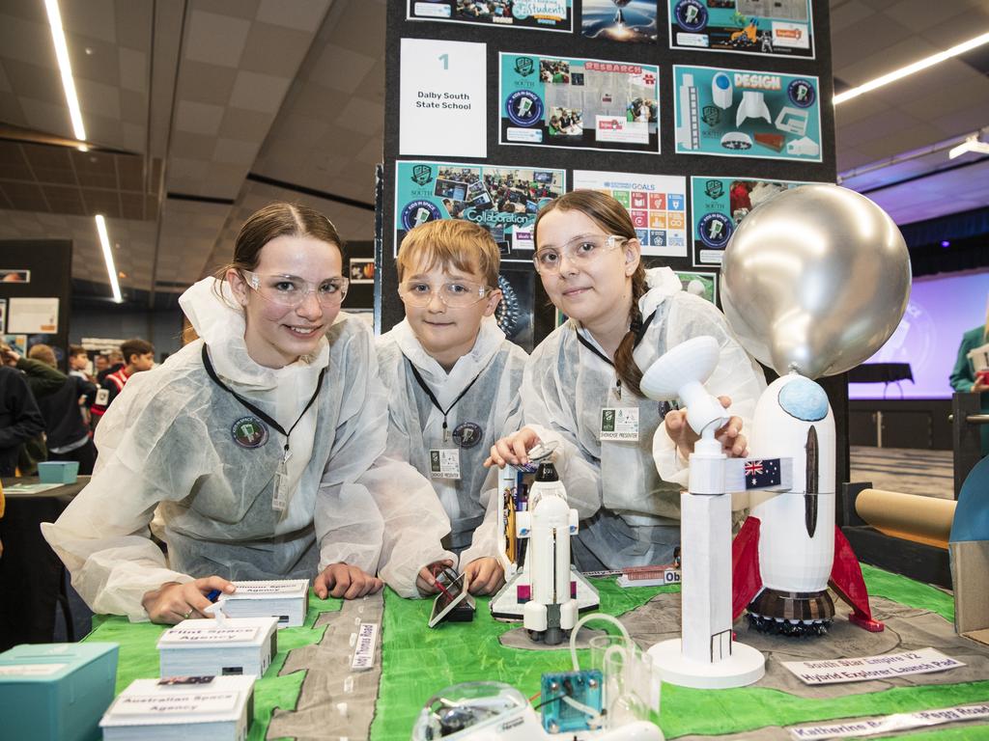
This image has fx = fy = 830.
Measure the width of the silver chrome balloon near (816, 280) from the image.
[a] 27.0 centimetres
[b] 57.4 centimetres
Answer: a
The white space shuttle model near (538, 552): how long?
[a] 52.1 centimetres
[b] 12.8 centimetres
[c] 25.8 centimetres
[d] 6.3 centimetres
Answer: c
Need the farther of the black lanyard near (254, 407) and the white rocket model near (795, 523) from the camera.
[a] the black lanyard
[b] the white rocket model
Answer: a
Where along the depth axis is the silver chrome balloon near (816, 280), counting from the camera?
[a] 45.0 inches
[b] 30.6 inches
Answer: a
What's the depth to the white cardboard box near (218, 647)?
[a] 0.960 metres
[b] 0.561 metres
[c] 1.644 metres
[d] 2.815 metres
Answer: a
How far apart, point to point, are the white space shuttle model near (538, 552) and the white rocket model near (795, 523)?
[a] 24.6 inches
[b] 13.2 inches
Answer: b
